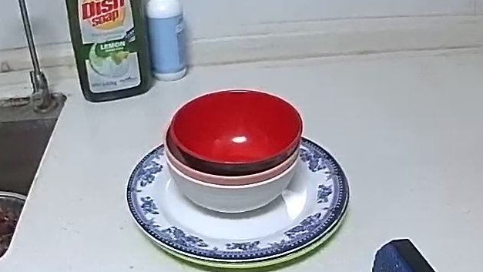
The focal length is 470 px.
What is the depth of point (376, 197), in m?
0.44
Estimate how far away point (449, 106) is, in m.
0.59
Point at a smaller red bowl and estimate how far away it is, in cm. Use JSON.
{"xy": [219, 131], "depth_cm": 46.2}
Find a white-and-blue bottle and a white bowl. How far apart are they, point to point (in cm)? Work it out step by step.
White-and-blue bottle: at (164, 13), depth ≈ 68.7 cm
White bowl: at (215, 197), depth ≈ 39.3 cm
Gap across the image ≈ 22.0 cm
Depth gap = 68.7 − 39.3 = 29.4 cm
Distance = √(gap across the image² + depth gap²) = √(22.0² + 29.4²) = 36.7 cm
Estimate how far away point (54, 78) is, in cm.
77.8
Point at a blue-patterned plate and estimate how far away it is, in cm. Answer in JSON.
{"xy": [300, 218], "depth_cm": 40.6}
